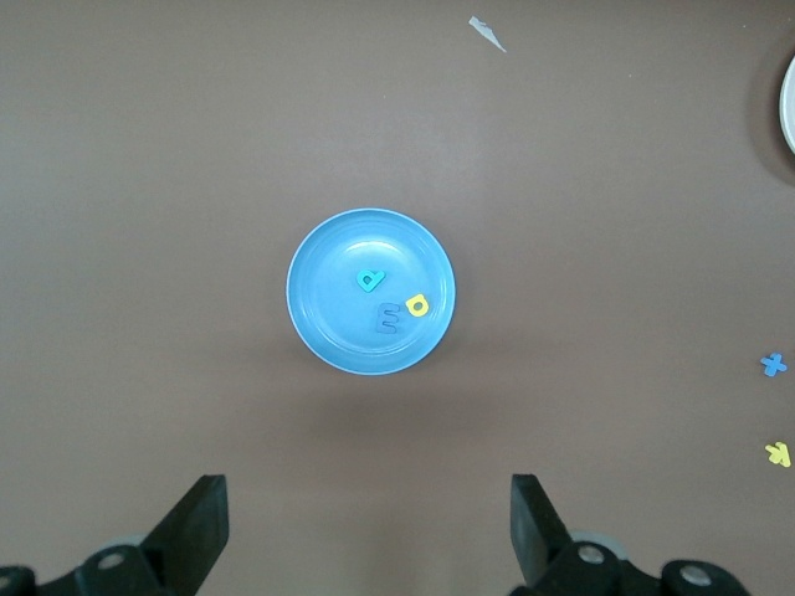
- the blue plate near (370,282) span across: 0.20 metres
